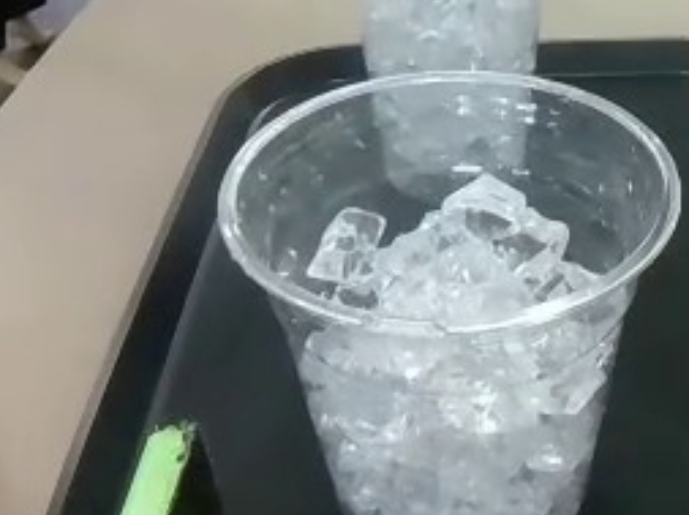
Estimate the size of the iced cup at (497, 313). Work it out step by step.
Actual size ≈ 11.0 cm
Endpoints: (394, 77), (580, 501)
Apparent size = √((580 - 394)² + (501 - 77)²) = 463 px
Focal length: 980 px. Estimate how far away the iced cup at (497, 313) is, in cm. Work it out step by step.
Depth = focal length × actual size / apparent size = 980 × 11.0 / 463 = 23.3 cm
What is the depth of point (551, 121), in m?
0.227
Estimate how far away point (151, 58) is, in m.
0.489
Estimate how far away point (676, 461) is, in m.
0.267
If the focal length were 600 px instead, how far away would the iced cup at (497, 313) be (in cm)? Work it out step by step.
Depth = focal length × actual size / apparent size = 600 × 11.0 / 463 = 14.3 cm
